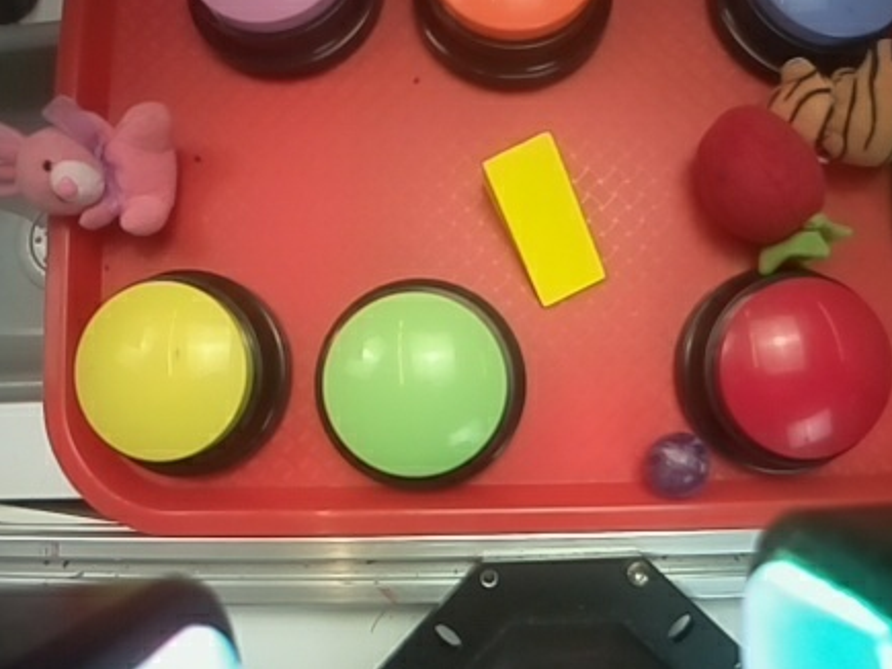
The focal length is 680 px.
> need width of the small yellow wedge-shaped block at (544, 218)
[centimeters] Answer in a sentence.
The small yellow wedge-shaped block at (544, 218) has a width of 3.2 cm.
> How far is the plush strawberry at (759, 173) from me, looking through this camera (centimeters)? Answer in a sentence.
The camera sees the plush strawberry at (759, 173) at a depth of 25.7 cm.
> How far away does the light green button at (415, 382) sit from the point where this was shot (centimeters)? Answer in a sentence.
The light green button at (415, 382) lies at roughly 25.3 cm from the camera.
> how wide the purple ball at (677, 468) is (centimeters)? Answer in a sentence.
The physical width of the purple ball at (677, 468) comes out to 2.6 cm.
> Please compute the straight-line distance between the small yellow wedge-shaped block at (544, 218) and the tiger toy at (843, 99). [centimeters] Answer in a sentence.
A string stretched from the small yellow wedge-shaped block at (544, 218) to the tiger toy at (843, 99) would measure 12.8 cm.
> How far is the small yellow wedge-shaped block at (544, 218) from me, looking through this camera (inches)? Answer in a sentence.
The small yellow wedge-shaped block at (544, 218) is at a depth of 10.8 in.
